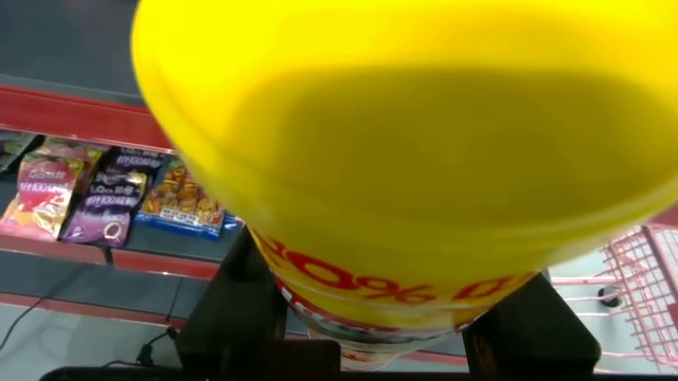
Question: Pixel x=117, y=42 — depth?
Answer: 33.8 cm.

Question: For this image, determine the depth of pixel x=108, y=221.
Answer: 65.1 cm.

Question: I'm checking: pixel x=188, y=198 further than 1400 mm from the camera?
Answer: No.

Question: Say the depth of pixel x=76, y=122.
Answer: 30.3 cm.

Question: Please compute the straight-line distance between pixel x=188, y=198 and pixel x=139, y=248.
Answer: 12.4 cm.

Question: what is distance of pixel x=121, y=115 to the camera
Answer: 29.8 cm.

